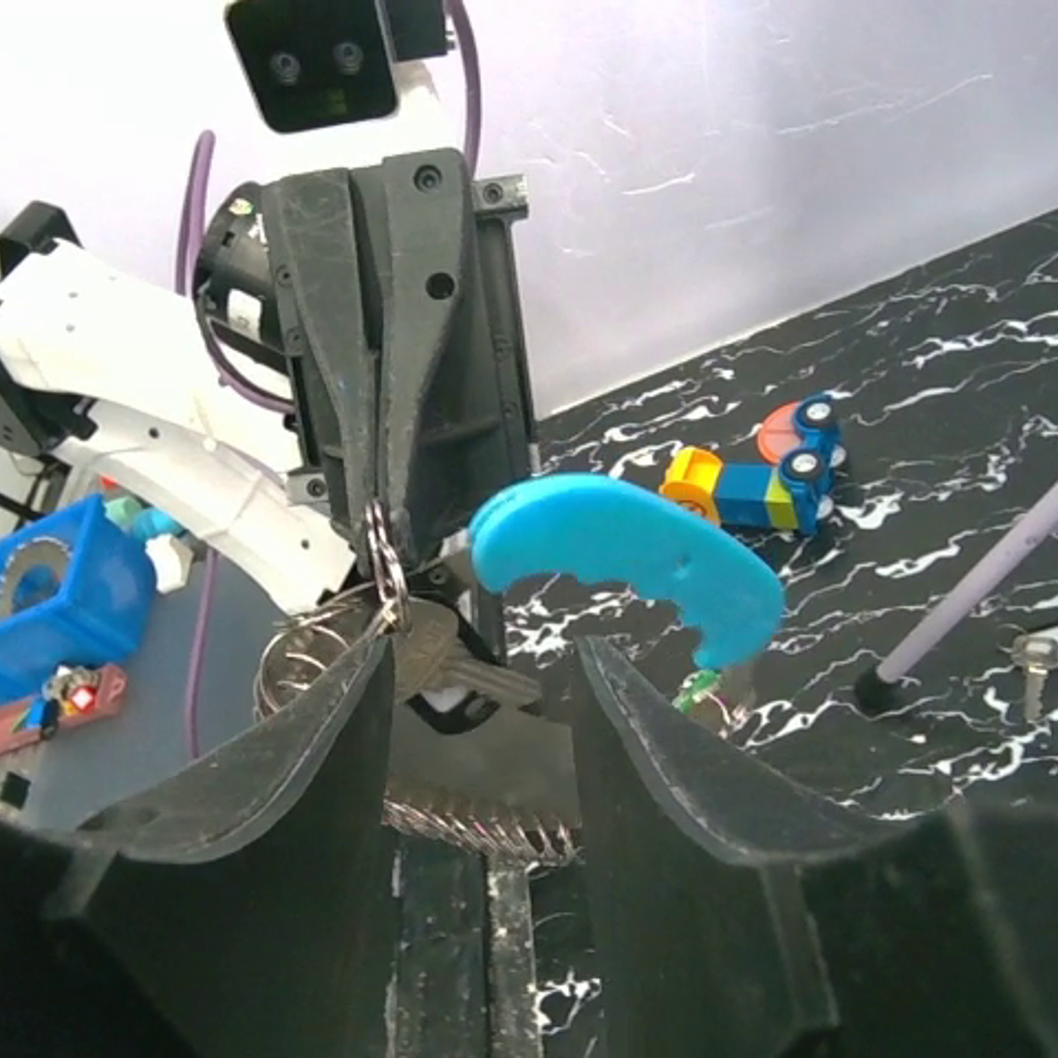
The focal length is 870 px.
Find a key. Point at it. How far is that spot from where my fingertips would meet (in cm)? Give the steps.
Where the fingertips would meet: pixel (481, 653), depth ~ 14.9 cm
Key: pixel (1034, 651), depth ~ 50.3 cm
Forward = object depth - fingertip depth = 50.3 - 14.9 = 35.4 cm
Right of the fingertips ~ 32.1 cm
Down from the fingertips ~ 4.7 cm
Straight-line distance = sqrt(forward**2 + right**2 + down**2) = sqrt(35.4**2 + 32.1**2 + 4.7**2) = 48.0 cm
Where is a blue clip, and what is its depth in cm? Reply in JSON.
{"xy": [589, 527], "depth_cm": 16.1}
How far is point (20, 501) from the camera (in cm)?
191.2
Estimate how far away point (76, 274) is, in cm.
42.9
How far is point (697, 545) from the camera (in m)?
0.164
